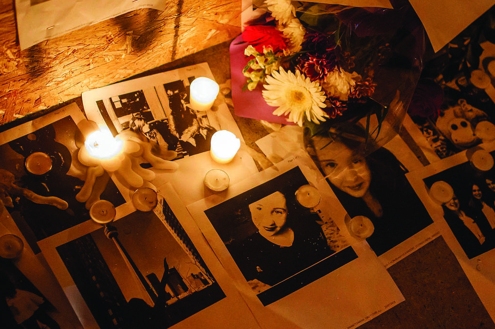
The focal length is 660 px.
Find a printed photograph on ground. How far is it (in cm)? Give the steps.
Position in the image: (139, 276)
Opposite edges: (60, 259), (223, 292)
Size in the image = sqrt((223 - 60)^2 + (292 - 259)^2) = 166 px
Physical size ≈ 23.8 cm
Depth = focal length * physical size / size in the image = 660 * 23.8 / 166 = 94.6 cm
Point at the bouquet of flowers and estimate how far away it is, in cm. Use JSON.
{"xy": [350, 38], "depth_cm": 92.7}
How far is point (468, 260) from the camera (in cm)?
101.9
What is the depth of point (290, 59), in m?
0.959
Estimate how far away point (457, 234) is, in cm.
103.0
